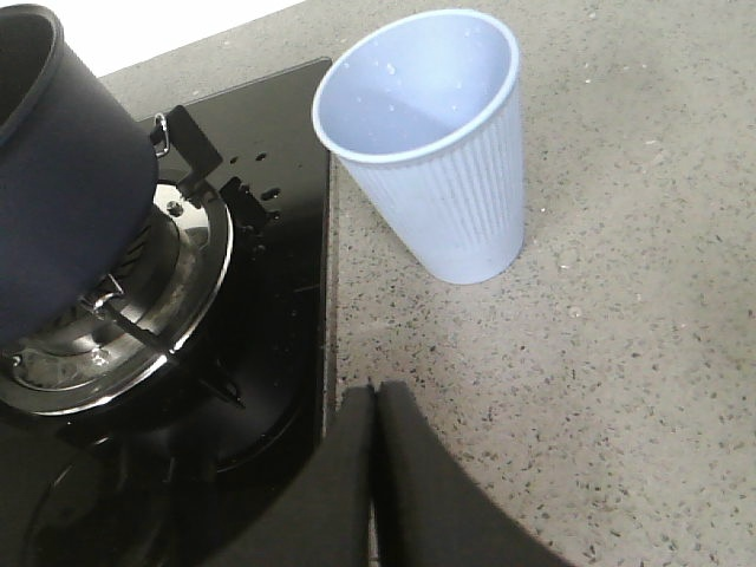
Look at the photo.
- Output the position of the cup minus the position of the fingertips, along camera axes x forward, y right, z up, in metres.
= (0.159, 0.016, 0.109)
